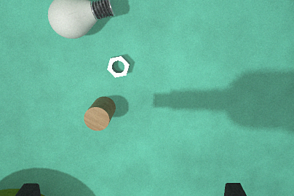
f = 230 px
- What planar move lines the claw up with the nut near column 115, row 71, no forward motion? Round it. Use a full sentence.
- To aim the arm at the nut near column 115, row 71, jog it 0.03 meters to the left and 0.03 meters up.
- aim check on the cylinder near column 100, row 114, tolerance 0.02 meters
Answer yes or no.
- no
- how much do i slide the jaws over and up or down so they're lined up on the bulb near column 77, row 15
Round it. Use a full sentence.
- To point right at the bulb near column 77, row 15, I need to shift 0.05 meters to the left and 0.09 meters up.
- In gripper-forward terms, how far away is the bulb near column 77, row 15 from the tips? Round it. Use a full sentence.
- The forward distance from the fingertips along the gripper's pointing direction to the bulb near column 77, row 15 is 0.10 meters.
- What's the approach-axis offset to the cylinder near column 100, row 114 from the fingertips? Round it. Use a full sentence.
- Depth-wise, along the approach, the cylinder near column 100, row 114 lies in front of the fingers by 0.10 meters.
- how far ahead along the gripper direction is the nut near column 115, row 71
Round it. Use a full sentence.
- Along the gripper's pointing direction, the nut near column 115, row 71 lies ahead of the fingertips by 0.13 meters.
